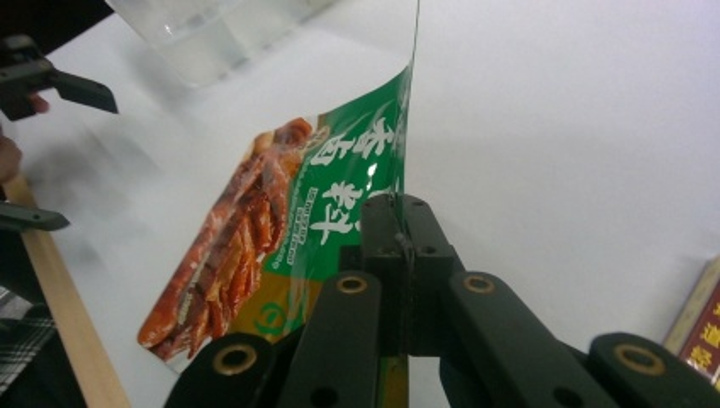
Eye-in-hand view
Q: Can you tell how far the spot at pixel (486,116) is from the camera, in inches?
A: about 9.8 inches
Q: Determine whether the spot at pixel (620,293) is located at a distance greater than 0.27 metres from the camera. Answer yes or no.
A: no
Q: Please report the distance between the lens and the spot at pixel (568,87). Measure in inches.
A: about 9.7 inches
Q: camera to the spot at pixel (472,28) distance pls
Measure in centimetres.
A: about 29.7 centimetres
